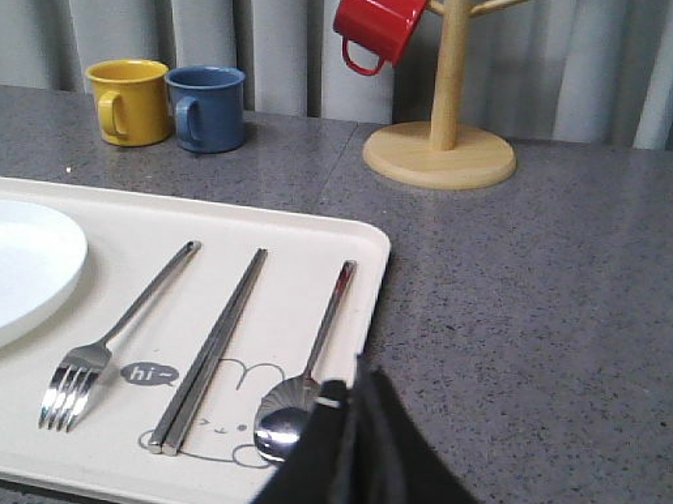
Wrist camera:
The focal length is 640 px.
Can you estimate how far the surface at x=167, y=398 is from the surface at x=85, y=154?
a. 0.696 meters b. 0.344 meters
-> b.
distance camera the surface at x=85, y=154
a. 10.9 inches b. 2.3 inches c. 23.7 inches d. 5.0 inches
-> c.
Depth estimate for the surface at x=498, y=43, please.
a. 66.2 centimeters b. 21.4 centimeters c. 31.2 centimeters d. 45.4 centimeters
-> a.
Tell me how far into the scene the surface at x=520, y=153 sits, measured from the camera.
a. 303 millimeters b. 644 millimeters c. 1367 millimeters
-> b.
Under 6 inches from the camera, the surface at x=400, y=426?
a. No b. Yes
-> b.
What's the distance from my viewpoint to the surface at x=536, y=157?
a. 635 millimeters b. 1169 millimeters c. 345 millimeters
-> a.
